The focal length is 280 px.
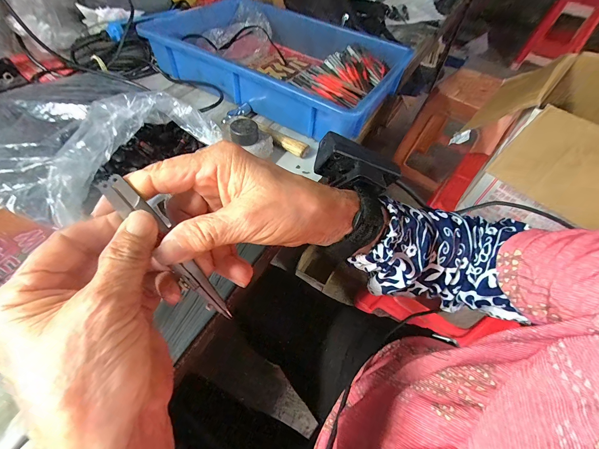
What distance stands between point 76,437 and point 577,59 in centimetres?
80.1

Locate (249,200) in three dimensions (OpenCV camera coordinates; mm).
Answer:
(-30, -14, 163)

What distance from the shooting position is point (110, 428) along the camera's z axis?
10.7 centimetres

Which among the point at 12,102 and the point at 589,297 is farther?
the point at 12,102

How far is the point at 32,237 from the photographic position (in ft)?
1.011

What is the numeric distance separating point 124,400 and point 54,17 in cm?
66.1

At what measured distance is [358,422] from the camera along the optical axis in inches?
10.90

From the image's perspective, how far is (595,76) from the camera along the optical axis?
528 millimetres

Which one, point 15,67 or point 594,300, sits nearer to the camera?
point 594,300

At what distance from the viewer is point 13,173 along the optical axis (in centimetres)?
32.5

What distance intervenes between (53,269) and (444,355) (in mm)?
312

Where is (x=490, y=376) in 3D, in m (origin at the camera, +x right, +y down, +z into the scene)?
(0.133, 0.105, 0.193)

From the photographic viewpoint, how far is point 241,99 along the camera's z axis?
1.594 feet

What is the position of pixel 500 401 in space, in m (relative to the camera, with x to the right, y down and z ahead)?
(0.129, 0.113, 0.178)

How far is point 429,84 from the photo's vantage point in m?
1.783

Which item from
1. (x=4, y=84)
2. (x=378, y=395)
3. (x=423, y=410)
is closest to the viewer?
(x=423, y=410)

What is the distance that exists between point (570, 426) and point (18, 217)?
510 millimetres

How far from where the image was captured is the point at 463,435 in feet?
0.592

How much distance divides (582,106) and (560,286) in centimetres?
62.8

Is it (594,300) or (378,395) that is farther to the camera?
(378,395)

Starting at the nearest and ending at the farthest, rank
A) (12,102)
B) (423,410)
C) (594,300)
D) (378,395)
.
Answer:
(594,300)
(423,410)
(378,395)
(12,102)

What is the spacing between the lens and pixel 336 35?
577 millimetres

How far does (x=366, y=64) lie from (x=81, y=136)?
475 millimetres
